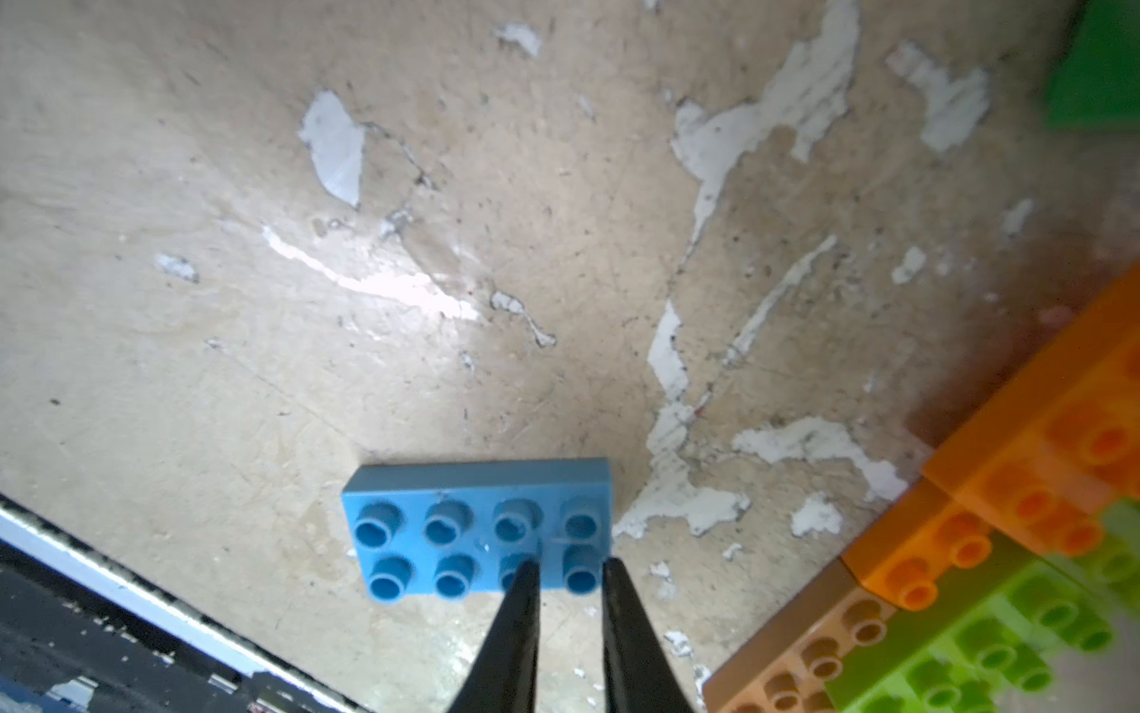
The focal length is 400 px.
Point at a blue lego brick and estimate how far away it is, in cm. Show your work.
Pixel: (449, 526)
Edge pixels: (475, 463), (479, 591)
Span in the image = √((479 - 475)² + (591 - 463)²) = 128 px
Physical span ≈ 3.1 cm
Distance from the camera = focal length · physical span / span in the image = 400 · 3.1 / 128 = 9.7 cm
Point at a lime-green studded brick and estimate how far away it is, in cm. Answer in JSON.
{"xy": [968, 647], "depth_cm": 9.9}
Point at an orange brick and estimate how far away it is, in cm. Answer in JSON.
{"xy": [928, 536], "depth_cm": 10.1}
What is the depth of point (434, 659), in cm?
12.9
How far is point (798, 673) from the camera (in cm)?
11.9
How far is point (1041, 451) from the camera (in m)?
0.080
